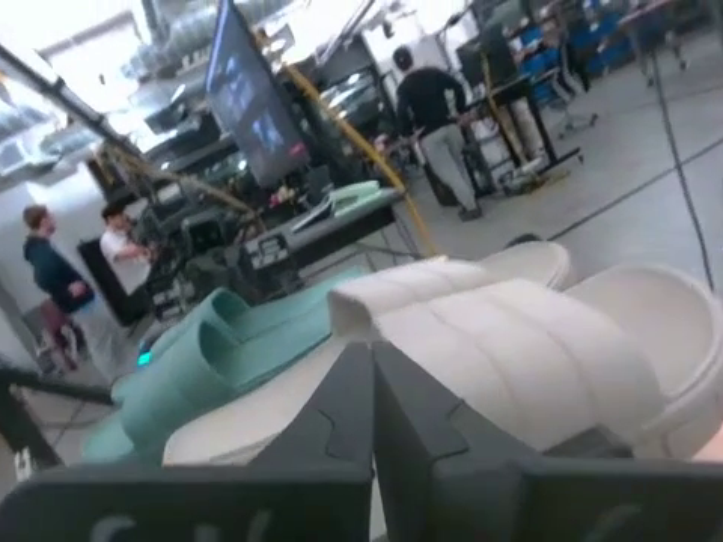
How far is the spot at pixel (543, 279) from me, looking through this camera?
Approximately 27.4 cm.

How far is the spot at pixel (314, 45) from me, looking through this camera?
Approximately 511.2 cm.

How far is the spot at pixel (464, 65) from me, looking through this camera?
Approximately 467.9 cm.

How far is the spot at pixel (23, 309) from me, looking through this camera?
Approximately 503.5 cm.

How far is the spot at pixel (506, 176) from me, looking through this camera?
Approximately 474.1 cm.

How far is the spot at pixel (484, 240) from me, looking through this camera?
Approximately 385.2 cm.

